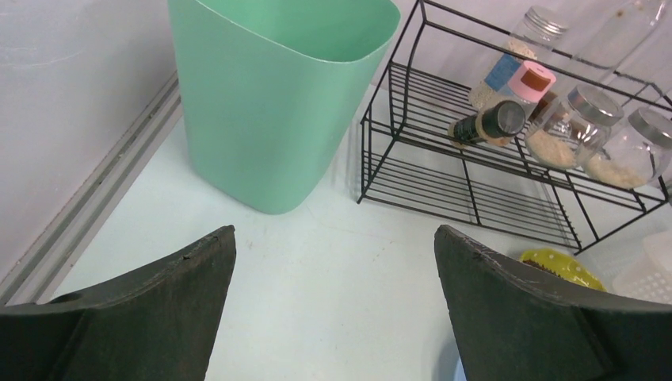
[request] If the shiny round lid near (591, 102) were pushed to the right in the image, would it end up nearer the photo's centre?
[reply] no
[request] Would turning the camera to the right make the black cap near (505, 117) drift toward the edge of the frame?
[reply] no
